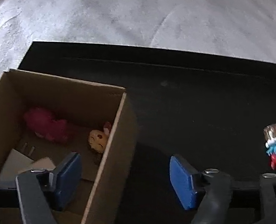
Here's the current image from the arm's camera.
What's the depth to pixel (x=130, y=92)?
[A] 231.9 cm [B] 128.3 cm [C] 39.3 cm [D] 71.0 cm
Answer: C
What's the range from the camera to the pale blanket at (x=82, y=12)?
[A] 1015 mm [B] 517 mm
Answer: B
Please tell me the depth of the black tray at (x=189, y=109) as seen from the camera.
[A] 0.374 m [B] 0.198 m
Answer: A
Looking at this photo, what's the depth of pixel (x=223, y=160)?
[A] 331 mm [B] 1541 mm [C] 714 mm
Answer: A
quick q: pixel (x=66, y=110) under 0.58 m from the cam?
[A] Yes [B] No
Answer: A
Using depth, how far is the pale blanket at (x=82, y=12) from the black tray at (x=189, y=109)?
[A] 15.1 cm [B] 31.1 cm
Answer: B
